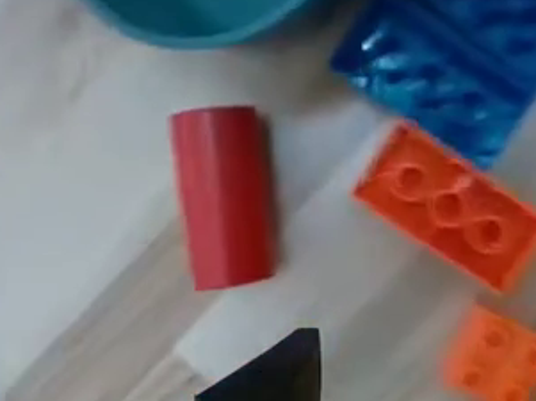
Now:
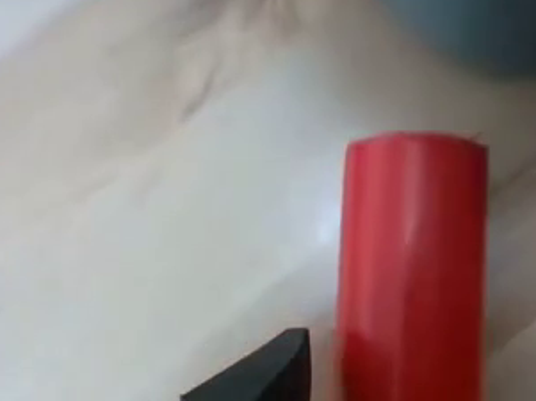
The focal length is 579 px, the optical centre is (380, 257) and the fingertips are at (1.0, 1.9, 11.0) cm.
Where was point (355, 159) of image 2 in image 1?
[174, 127]
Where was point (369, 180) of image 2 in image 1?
[184, 141]
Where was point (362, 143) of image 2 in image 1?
[176, 116]
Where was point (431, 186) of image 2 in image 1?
[221, 140]
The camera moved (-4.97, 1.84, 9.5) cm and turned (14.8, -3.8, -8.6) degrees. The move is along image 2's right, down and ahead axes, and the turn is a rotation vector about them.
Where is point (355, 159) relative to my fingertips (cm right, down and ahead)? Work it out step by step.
Same point in image 1: (174, 127)
Lens distortion: small
Corrected for the turn = (174, 127) rotated by (-14.8, 3.8, 8.6) degrees = (231, 254)
Shift in x = 231 − 355 = -124 px
Pixels from centre = 231 − 380 = -149 px
Depth = (focal length × move right − pixels from centre × move ahead) / shift = (579 × (-4.97) − (-149) × 9.5) / (-124) = (-2877.63 − (-1415.5)) / (-124) = -1462.13 / (-124) = 11.8 cm
Right of the camera = (x − centre x) × depth / focal length = (355 − 380) × 11.8 / 579 = -0.5 cm
Down from the camera = (y − centre y) × depth / focal length = (159 − 257) × 11.8 / 579 = -2.0 cm
Offset = (right, down, depth) − fingertips = (-0.5, -2.0, 11.8) − (1.0, 1.9, 11.0) = (-1.5, -3.9, 0.8) cm
Between the fingers? no
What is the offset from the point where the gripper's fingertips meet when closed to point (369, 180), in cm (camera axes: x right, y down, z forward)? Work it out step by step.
Same point in image 1: (184, 141)
Lens distortion: small
Corrected for the turn = (184, 141) rotated by (-14.8, 3.8, 8.6) degrees = (238, 268)
Shift in x = 238 − 369 = -131 px
Pixels from centre = 238 − 380 = -142 px
Depth = (focal length × move right − pixels from centre × move ahead) / shift = (579 × (-4.97) − (-142) × 9.5) / (-131) = (-2877.63 − (-1349)) / (-131) = -1528.63 / (-131) = 11.7 cm
Right of the camera = (x − centre x) × depth / focal length = (369 − 380) × 11.7 / 579 = -0.2 cm
Down from the camera = (y − centre y) × depth / focal length = (180 − 257) × 11.7 / 579 = -1.6 cm
Offset = (right, down, depth) − fingertips = (-0.2, -1.6, 11.7) − (1.0, 1.9, 11.0) = (-1.2, -3.5, 0.7) cm
Between the fingers? no
